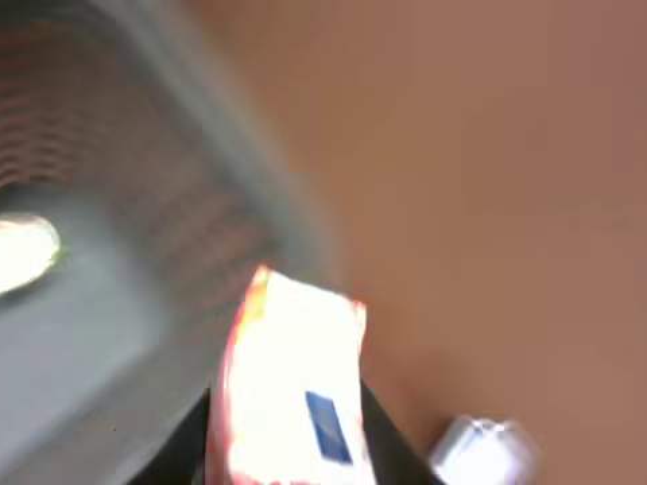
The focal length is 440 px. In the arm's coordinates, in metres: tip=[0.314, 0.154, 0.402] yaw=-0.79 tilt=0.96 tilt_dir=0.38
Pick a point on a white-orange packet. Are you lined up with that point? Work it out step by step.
White-orange packet: pixel (289, 357)
Spot straight below the gripper: (84, 418)
Gap right in the picture ≈ -0.014 m (measured parallel to the ground, though from here the point appears right of the landing spot)
Gap up in the picture ≈ 0.004 m
Picture right, in the arm's axes = (cos(yaw), sin(yaw)) = (cos(-0.79), sin(-0.79)) = (0.704, -0.710)
Picture up, in the arm's axes = (-sin(yaw), cos(yaw)) = (0.710, 0.704)
Move = gap right × picture right + gap up × picture up = -0.014 × (0.704, -0.710) + 0.004 × (0.710, 0.704) = (-0.007, 0.013) m
Target = tip + move = (0.314, 0.154) + (-0.007, 0.013) = (0.307, 0.167) m
Distance to move = √((-0.007)² + 0.013²) = 0.015 m
Lined up (within 0.02 m)? 0.015 < 0.02, so yes
